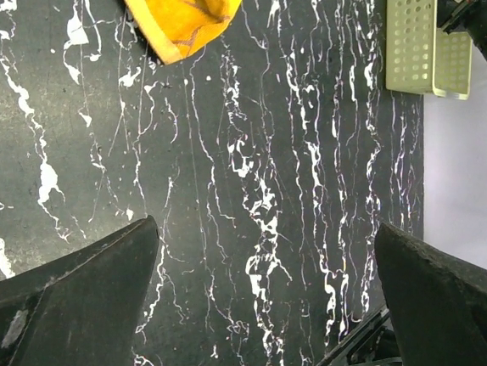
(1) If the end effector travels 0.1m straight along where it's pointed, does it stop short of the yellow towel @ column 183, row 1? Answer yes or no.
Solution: Yes.
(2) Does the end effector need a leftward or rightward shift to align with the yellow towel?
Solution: Left.
